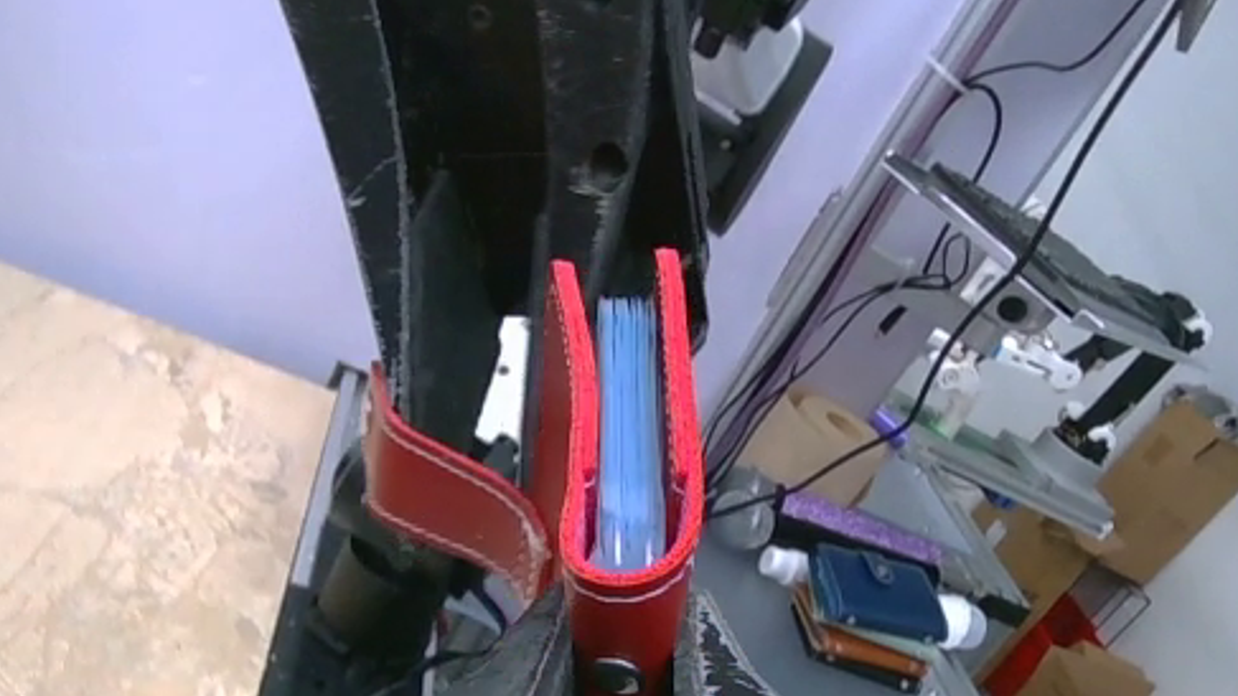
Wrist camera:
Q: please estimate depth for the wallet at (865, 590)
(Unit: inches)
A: 31.1 in
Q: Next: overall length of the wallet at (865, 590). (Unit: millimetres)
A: 107 mm
